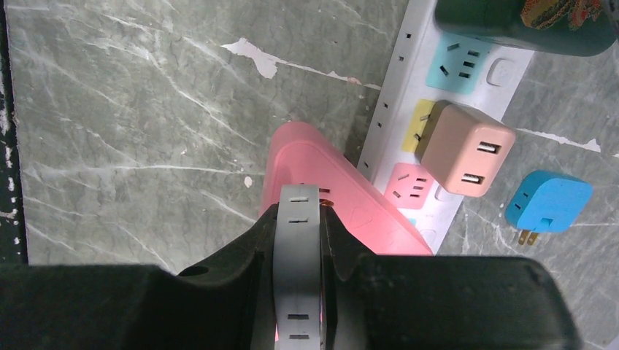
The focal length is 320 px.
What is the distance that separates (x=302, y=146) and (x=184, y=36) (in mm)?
92

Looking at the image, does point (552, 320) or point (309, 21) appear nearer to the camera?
point (552, 320)

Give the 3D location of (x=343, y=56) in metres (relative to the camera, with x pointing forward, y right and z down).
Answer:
(0.197, 0.018, -0.073)

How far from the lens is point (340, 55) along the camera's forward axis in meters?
0.196

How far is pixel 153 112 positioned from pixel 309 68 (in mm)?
98

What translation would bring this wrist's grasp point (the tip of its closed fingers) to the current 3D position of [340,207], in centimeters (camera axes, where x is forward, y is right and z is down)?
(2.8, 2.0, 0.0)

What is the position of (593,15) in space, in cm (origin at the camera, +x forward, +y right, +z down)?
(12.2, 10.8, -6.1)

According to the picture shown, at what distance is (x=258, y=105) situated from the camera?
0.657 ft

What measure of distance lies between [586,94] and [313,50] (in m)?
0.225

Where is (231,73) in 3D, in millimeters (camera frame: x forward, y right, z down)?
(188, -50, -60)

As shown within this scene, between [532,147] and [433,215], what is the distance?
0.113 metres

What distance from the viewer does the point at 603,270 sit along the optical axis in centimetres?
37.2

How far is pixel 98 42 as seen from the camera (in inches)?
6.58

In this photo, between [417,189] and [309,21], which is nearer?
[309,21]

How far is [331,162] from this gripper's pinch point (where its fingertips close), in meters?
0.032

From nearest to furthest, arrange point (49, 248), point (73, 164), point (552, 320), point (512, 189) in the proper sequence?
point (552, 320), point (73, 164), point (49, 248), point (512, 189)

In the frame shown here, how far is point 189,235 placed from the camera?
232mm

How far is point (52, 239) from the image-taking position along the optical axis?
0.212 meters

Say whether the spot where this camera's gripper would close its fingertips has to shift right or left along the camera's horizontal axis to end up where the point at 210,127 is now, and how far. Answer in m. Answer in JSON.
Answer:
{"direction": "left", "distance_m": 0.060}

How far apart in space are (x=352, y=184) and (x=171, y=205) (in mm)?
129

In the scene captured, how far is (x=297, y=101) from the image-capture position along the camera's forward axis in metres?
0.204

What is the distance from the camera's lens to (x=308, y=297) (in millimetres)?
108

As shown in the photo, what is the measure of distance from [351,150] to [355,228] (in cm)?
6.5

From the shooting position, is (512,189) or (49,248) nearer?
(49,248)

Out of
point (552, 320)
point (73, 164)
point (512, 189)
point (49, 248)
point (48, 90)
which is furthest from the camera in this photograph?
point (512, 189)

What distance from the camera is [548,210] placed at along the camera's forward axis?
278 mm

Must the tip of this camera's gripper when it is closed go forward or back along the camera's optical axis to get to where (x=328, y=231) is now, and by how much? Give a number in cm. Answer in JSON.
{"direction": "back", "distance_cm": 4.0}
